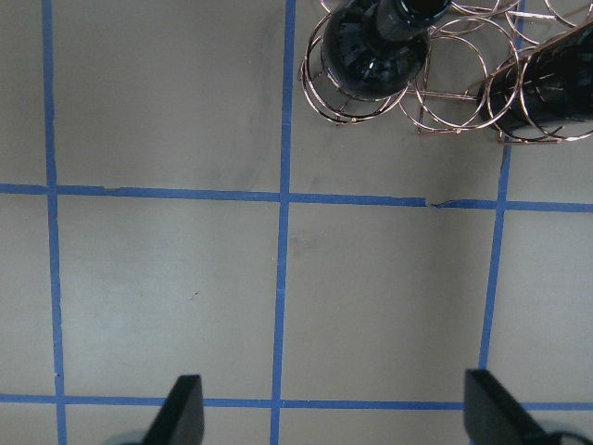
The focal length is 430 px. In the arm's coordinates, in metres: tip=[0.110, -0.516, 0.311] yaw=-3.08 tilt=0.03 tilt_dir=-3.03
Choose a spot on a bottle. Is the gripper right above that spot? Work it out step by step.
Bottle: pixel (375, 39)
Going straight down, the gripper lands at: (302, 249)
Error right in the image ≈ 0.041 m
Error up in the image ≈ 0.159 m
Image right, in the arm's axes = (cos(yaw), sin(yaw)) = (cos(-3.08), sin(-3.08)) = (-0.998, -0.062)
Image up, in the arm's axes = (-sin(yaw), cos(yaw)) = (0.062, -0.998)
Move = error right × image right + error up × image up = 0.041 × (-0.998, -0.062) + 0.159 × (0.062, -0.998) = (-0.031, -0.161) m
New position = tip + move = (0.110, -0.516) + (-0.031, -0.161) = (0.079, -0.677) m
Distance to move = √((-0.031)² + (-0.161)²) = 0.164 m
Lined up (within 0.02 m)? 0.164 ≥ 0.02, so no
